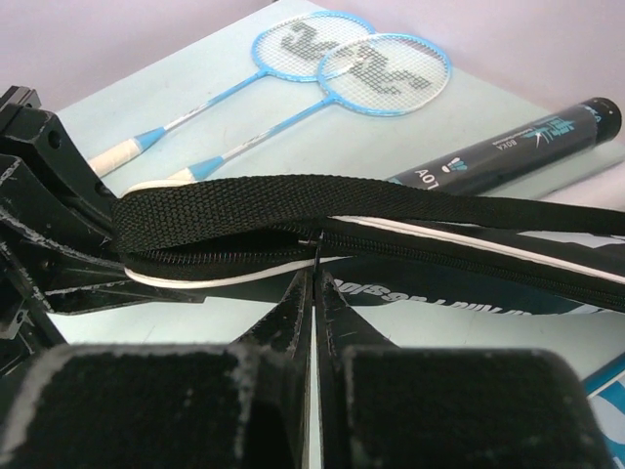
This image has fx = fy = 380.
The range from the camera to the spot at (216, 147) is 21.6 inches.
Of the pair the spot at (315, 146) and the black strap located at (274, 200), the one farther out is the spot at (315, 146).
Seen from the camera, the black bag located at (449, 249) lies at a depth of 6.0 inches.
